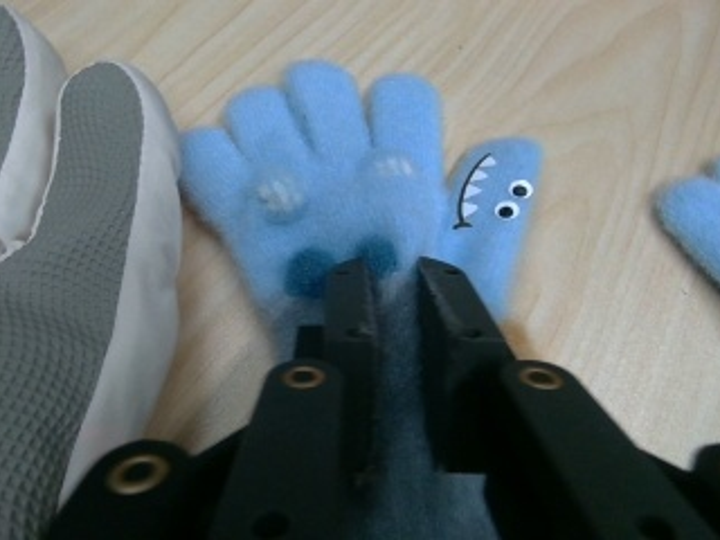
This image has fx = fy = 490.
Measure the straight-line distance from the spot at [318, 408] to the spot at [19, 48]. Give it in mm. 109 mm
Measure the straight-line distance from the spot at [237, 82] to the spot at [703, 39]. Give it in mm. 156 mm
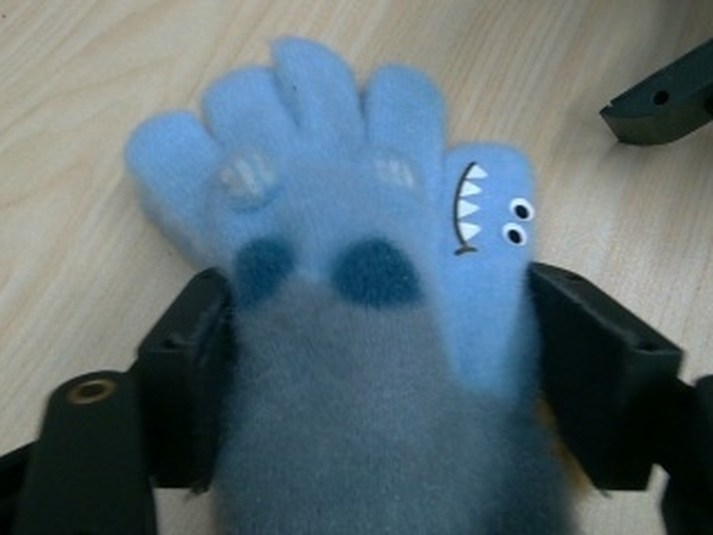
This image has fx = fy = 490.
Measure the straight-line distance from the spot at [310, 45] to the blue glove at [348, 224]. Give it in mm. 50 mm
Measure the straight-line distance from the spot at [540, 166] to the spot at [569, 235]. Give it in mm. 20 mm
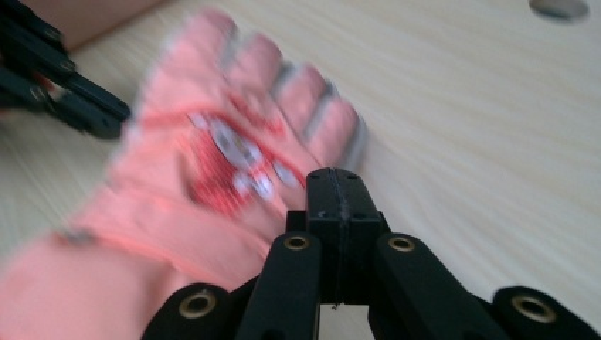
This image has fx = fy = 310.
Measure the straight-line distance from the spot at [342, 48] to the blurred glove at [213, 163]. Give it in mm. 170 mm
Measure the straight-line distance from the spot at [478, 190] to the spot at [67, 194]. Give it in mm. 284 mm
